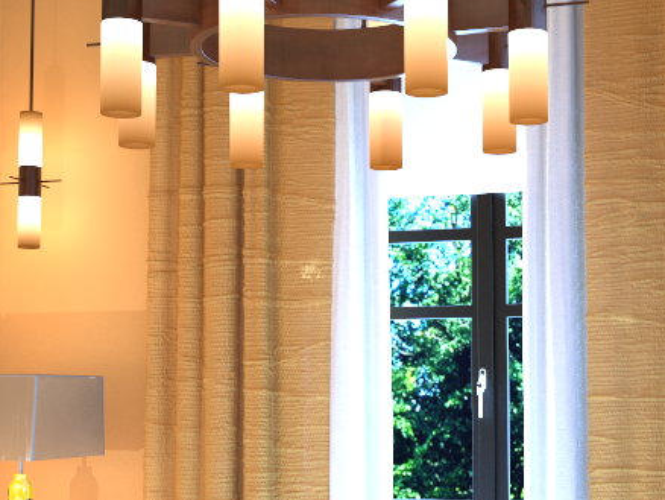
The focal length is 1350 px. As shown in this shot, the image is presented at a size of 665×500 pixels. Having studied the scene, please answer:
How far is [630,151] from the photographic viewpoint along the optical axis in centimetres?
461

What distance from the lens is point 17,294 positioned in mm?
5543

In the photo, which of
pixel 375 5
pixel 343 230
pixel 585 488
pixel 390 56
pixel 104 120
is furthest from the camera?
pixel 104 120

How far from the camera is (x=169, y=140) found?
519cm

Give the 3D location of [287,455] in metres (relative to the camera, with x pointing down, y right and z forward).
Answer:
(0.75, -0.16, 4.92)

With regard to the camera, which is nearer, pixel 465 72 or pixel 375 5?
pixel 375 5

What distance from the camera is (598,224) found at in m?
4.62

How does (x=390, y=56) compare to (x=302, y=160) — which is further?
(x=302, y=160)

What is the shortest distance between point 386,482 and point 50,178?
6.16 ft

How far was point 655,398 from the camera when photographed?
4.51 metres

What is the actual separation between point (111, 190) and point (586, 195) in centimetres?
194

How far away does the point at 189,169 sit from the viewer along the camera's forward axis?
16.7 ft

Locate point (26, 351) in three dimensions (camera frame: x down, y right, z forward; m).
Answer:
(0.41, -1.23, 5.50)

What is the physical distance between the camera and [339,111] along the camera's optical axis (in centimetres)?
500

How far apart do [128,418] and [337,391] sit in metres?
0.95

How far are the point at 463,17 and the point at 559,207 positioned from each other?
1.77 m

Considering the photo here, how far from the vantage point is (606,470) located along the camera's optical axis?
4528mm

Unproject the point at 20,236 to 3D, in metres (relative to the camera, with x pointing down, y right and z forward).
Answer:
(-0.05, -1.20, 5.29)

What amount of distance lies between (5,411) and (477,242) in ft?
6.04

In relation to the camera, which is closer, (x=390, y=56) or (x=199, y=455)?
(x=390, y=56)

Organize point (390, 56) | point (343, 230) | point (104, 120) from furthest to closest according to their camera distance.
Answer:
point (104, 120) > point (343, 230) > point (390, 56)

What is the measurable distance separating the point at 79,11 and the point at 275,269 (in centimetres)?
144

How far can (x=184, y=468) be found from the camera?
4.97 m
